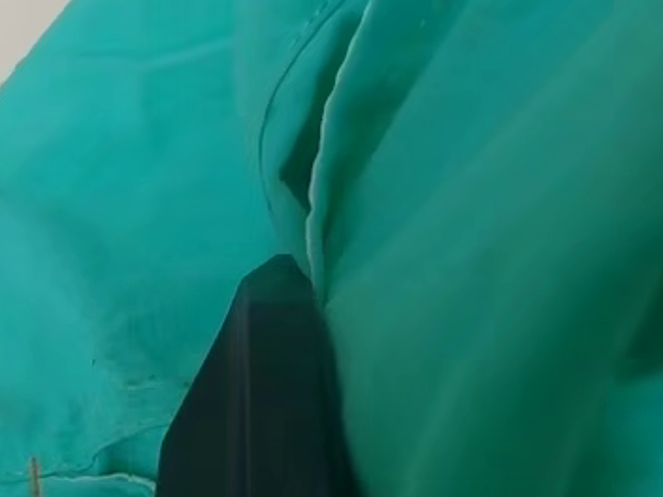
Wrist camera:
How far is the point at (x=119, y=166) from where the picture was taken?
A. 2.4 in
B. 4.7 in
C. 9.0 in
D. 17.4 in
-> B
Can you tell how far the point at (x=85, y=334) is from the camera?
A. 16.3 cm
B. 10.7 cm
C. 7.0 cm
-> B
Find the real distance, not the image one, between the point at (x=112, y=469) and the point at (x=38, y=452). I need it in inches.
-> 0.5 in
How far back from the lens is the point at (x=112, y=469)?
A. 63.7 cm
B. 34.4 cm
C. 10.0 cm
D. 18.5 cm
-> C
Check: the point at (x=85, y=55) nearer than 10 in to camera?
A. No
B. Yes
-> B
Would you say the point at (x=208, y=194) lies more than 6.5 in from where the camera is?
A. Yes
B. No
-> B
